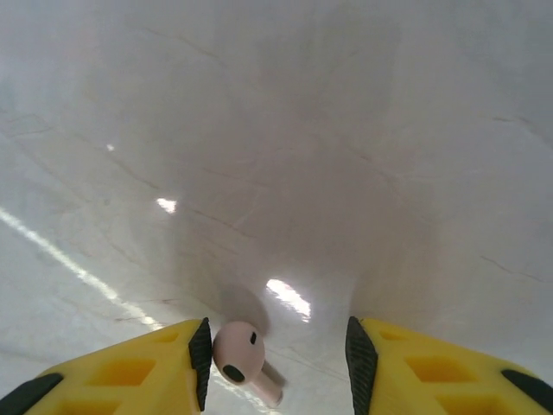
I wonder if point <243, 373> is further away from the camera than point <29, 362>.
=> No
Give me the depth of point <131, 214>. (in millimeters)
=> 90 mm
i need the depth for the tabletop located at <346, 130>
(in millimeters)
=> 75 mm
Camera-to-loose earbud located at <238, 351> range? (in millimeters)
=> 87 mm
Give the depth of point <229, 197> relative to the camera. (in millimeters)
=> 84 mm
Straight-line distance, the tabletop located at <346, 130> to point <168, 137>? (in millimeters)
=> 41 mm
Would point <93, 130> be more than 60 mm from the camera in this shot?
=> Yes
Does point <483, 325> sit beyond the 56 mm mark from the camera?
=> Yes
